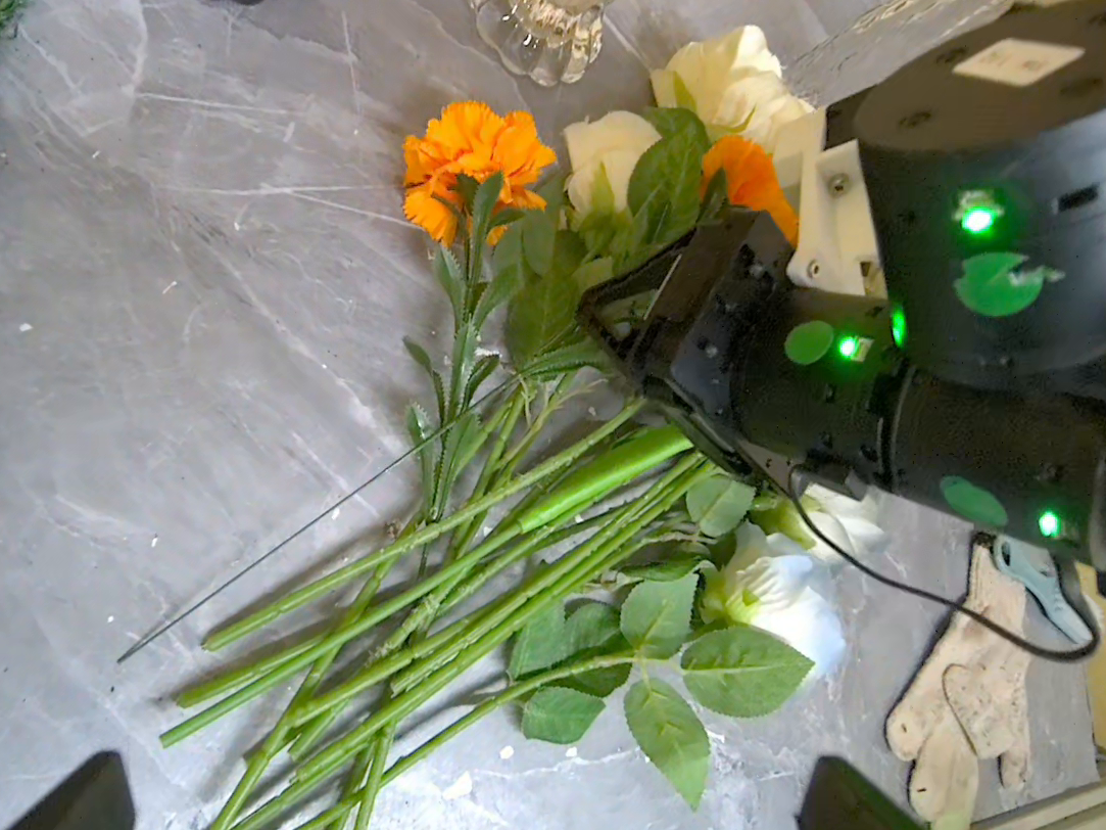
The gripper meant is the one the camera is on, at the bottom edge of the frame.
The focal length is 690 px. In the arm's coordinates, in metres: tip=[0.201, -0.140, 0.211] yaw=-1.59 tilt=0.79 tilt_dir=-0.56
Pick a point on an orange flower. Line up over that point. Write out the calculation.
Orange flower: at (474, 144)
Spot straight below the gripper: (220, 632)
Offset right in the image ≈ 0.093 m
Offset up in the image ≈ 0.201 m
Image right, in the arm's axes = (cos(yaw), sin(yaw)) = (cos(-1.59), sin(-1.59)) = (-0.019, -1.000)
Image up, in the arm's axes = (-sin(yaw), cos(yaw)) = (1.000, -0.019)
Move = offset right × image right + offset up × image up = 0.093 × (-0.019, -1.000) + 0.201 × (1.000, -0.019) = (0.199, -0.097) m
Goal = tip + move = (0.201, -0.140) + (0.199, -0.097) = (0.400, -0.237) m
Length of the move = √(0.199² + (-0.097)²) = 0.221 m
Lined up before the move (within 0.02 m)? 0.221 ≥ 0.02, so no
